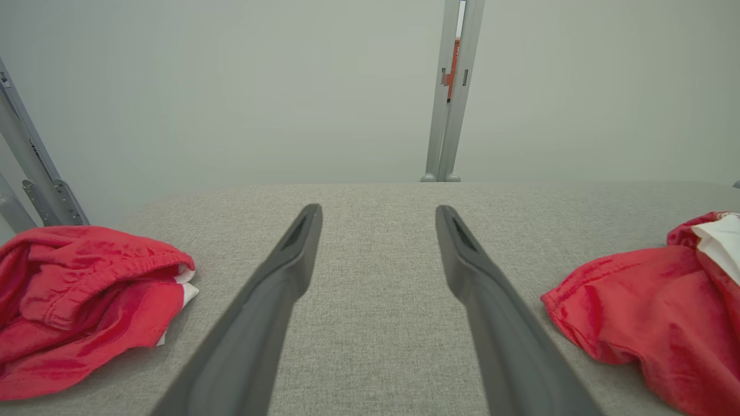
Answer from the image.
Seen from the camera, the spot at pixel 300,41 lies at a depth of 57.8 cm.
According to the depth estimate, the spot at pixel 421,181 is 75.8 cm from the camera.
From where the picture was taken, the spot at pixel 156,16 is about 53.9 cm away.
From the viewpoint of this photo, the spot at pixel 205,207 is 37.1 cm away.
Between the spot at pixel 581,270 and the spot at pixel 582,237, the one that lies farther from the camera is the spot at pixel 582,237.
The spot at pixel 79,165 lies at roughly 69.0 cm from the camera.
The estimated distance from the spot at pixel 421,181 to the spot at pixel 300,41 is 43.4 cm.
